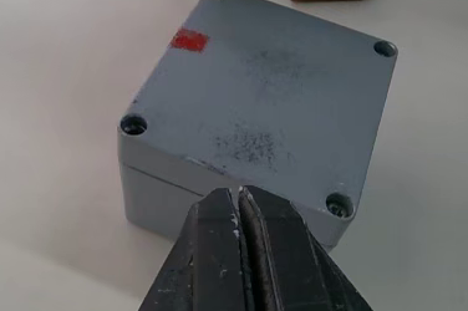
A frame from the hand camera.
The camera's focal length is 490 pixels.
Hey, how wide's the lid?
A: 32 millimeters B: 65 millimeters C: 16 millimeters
B

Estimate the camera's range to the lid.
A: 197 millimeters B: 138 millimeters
B

